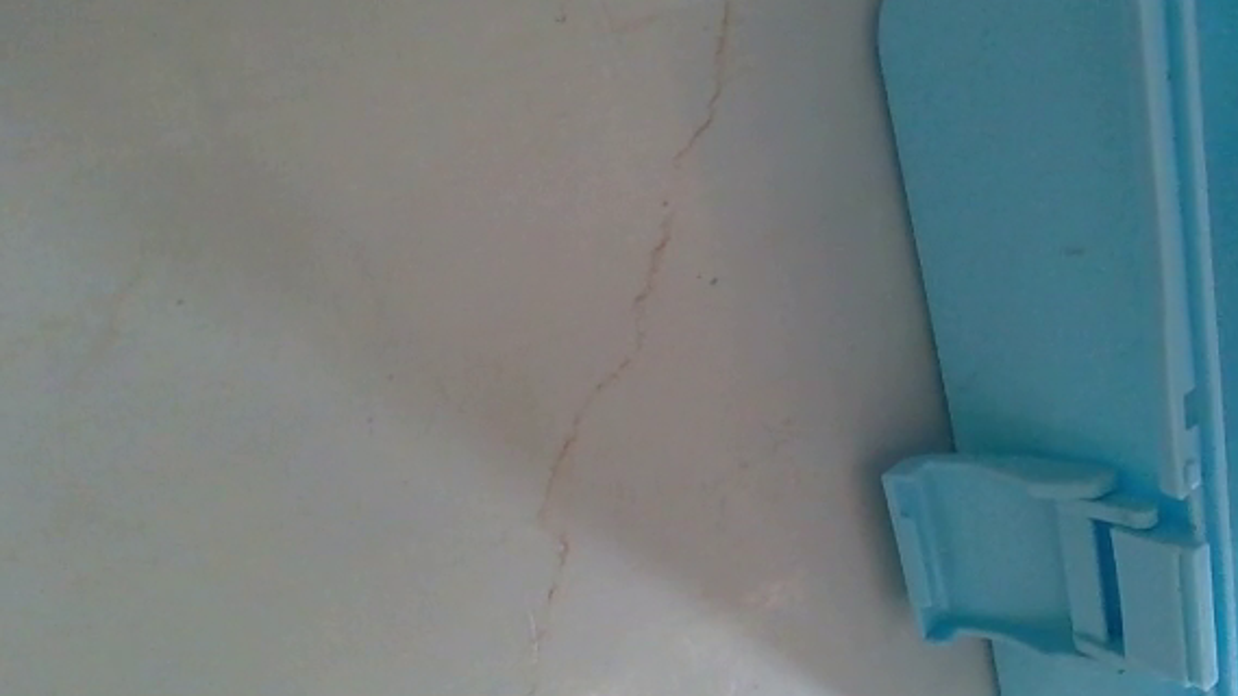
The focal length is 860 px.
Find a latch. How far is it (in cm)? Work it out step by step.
Location: (1023, 549)
Endpoints: (894, 531), (1211, 587)
Size in pixels = sqrt((1211 - 894)^2 + (587 - 531)^2) = 322 px
Real size: about 6.6 cm
Depth = focal length * real size / size in pixels = 860 * 6.6 / 322 = 17.6 cm
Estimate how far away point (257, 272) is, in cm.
13.6
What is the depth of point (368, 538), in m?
0.15
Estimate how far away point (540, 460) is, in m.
0.17
